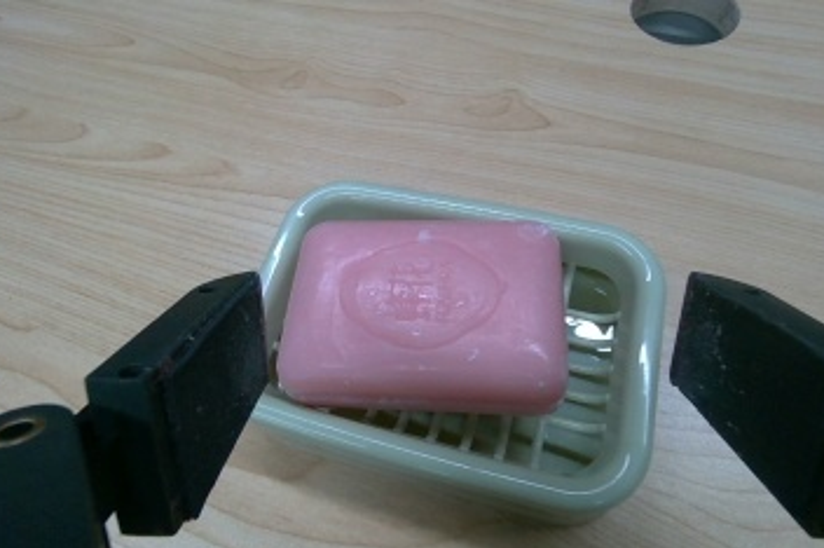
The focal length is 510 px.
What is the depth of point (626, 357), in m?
0.140
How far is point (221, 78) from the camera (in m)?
0.257
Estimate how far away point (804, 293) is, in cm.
17.5
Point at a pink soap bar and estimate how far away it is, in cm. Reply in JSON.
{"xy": [427, 326], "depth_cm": 13.4}
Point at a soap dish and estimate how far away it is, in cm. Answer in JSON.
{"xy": [553, 464], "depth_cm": 13.5}
